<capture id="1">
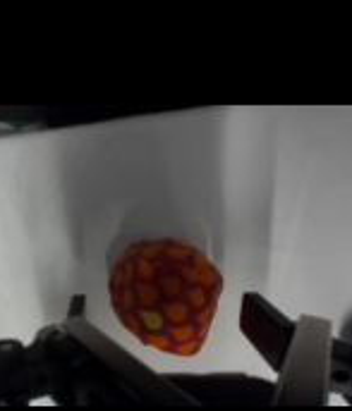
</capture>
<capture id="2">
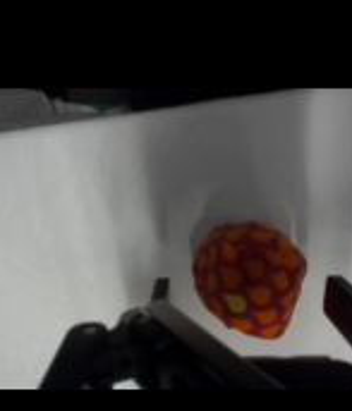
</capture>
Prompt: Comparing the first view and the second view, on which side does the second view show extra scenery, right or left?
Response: Left

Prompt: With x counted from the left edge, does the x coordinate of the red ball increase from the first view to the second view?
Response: Yes

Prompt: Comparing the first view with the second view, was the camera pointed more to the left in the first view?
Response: No

